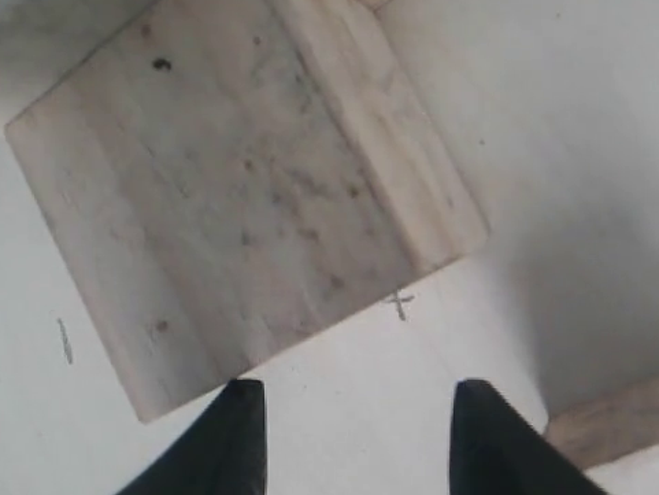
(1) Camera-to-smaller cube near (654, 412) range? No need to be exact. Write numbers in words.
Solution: Six inches
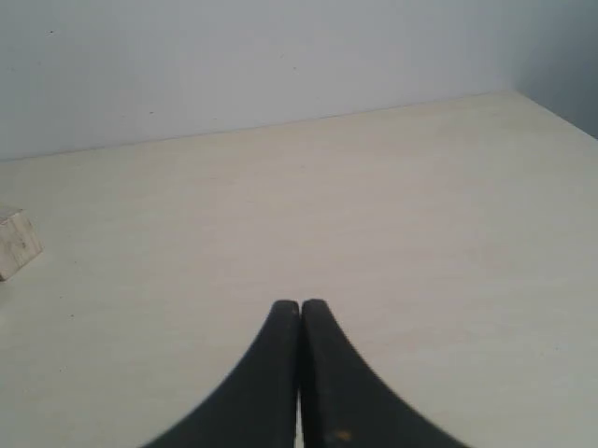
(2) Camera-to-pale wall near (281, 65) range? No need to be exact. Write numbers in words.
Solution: Twenty-four inches
